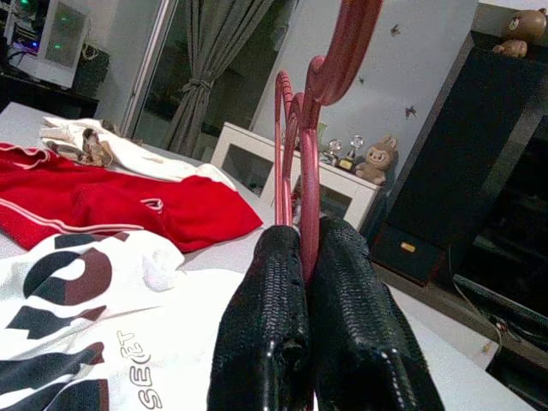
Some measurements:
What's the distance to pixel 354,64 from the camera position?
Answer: approximately 0.067 meters
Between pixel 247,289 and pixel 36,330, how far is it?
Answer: approximately 0.275 meters
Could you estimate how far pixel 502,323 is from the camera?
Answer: approximately 1.242 meters
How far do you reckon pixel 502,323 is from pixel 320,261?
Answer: approximately 1.476 meters
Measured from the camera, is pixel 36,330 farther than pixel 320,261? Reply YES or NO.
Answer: YES
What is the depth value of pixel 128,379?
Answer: approximately 0.251 meters
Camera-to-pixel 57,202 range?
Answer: approximately 0.468 meters
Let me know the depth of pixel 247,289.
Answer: approximately 0.067 meters
